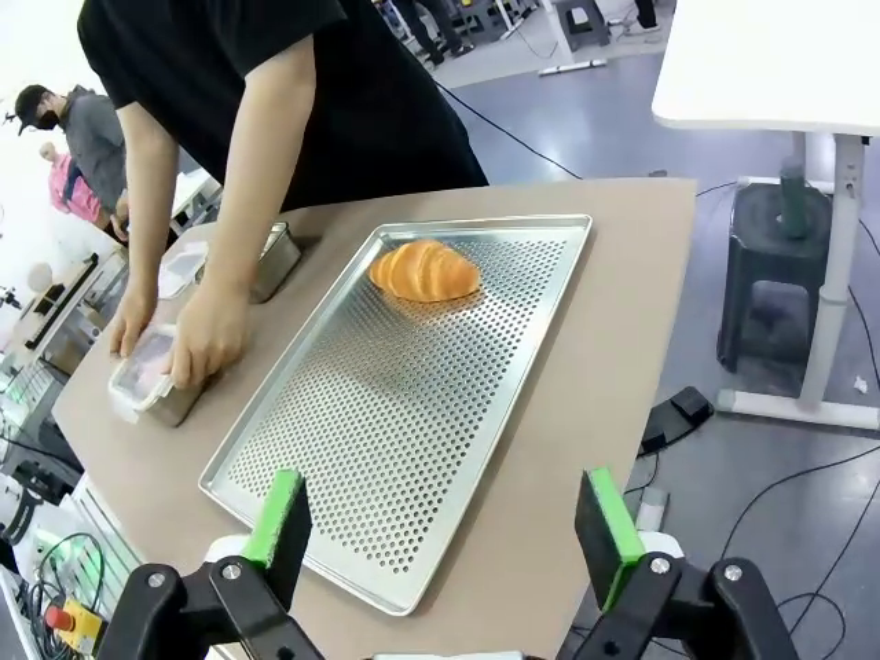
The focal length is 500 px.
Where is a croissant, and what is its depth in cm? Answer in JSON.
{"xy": [422, 271], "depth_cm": 49.2}
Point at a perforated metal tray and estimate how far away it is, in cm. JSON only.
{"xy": [387, 402], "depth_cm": 45.4}
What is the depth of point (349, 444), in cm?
43.9
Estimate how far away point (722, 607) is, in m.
0.080
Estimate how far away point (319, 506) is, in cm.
40.7
